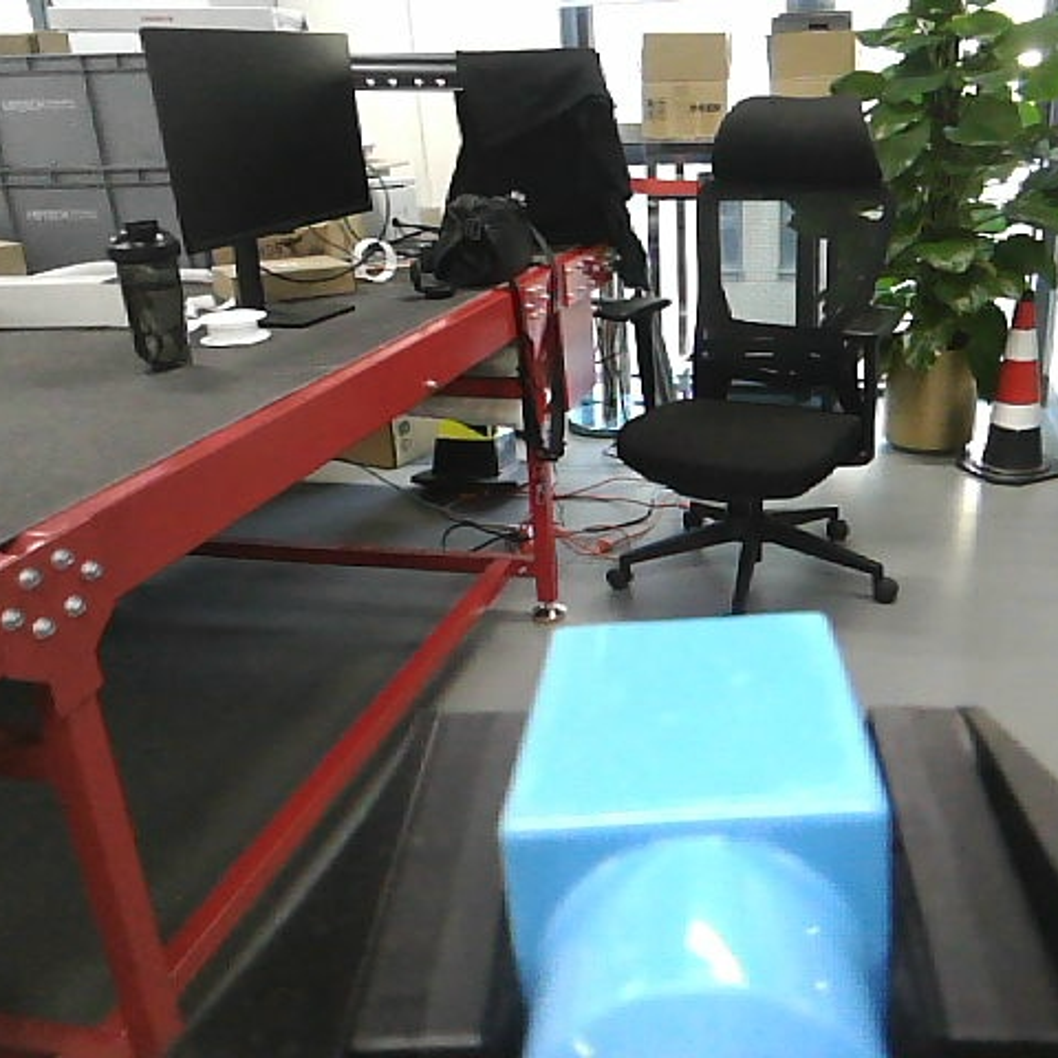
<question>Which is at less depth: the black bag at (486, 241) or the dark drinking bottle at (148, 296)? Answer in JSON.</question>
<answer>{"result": "dark drinking bottle"}</answer>
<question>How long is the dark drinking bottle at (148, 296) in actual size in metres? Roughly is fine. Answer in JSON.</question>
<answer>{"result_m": 0.2}</answer>
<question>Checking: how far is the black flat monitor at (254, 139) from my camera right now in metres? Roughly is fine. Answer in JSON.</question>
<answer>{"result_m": 1.7}</answer>
